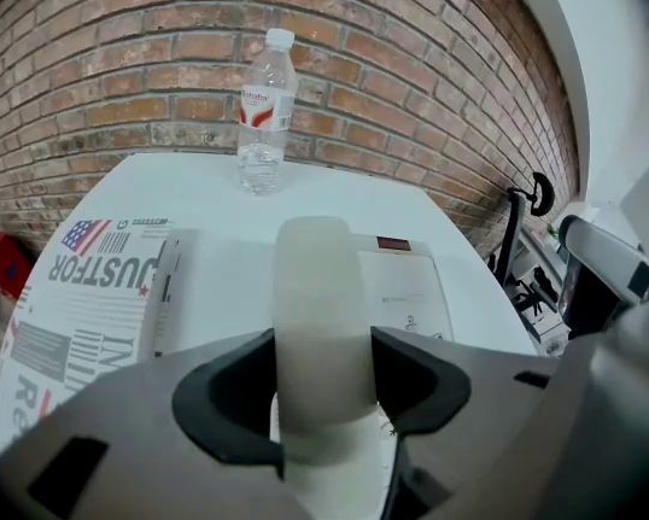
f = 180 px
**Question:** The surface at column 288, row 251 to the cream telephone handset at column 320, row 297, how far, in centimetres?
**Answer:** approximately 3.3 centimeters

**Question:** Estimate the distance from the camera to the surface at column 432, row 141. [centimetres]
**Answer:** approximately 40.1 centimeters

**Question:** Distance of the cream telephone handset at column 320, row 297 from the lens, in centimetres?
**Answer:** approximately 10.0 centimeters

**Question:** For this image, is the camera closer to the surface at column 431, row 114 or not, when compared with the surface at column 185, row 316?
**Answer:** no

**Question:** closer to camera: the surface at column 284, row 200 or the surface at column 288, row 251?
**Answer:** the surface at column 288, row 251

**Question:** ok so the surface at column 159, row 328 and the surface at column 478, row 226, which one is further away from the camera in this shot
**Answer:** the surface at column 478, row 226

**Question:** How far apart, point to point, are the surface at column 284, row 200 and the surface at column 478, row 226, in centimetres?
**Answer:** approximately 104.5 centimeters

